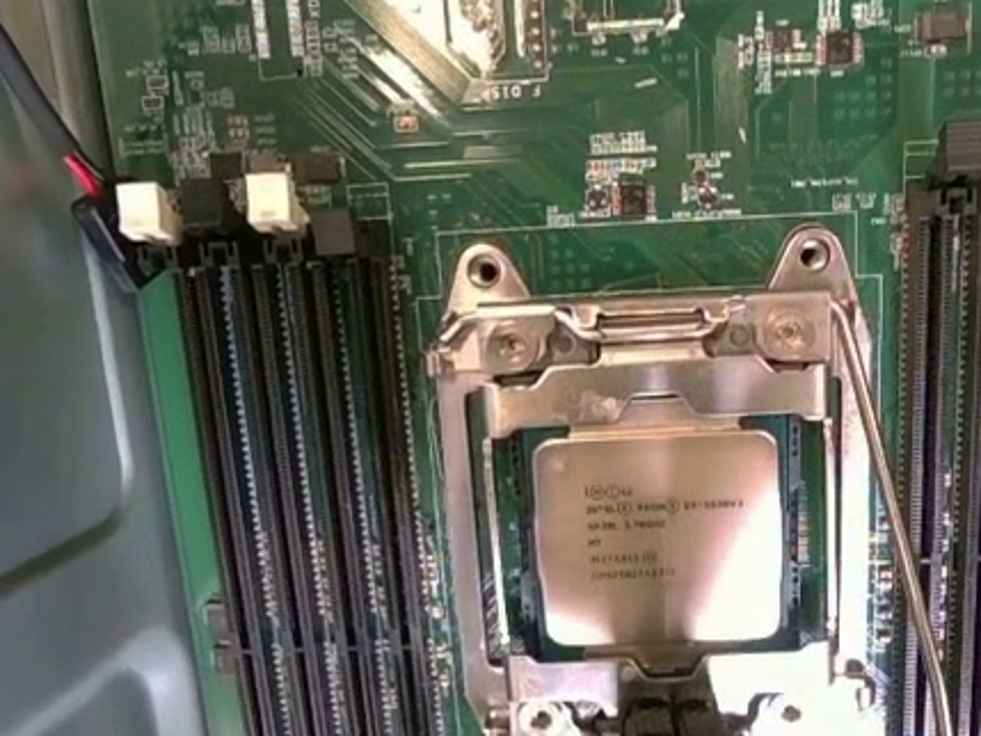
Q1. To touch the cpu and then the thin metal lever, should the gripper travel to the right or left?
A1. right

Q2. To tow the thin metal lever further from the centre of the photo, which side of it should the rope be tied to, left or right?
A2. right

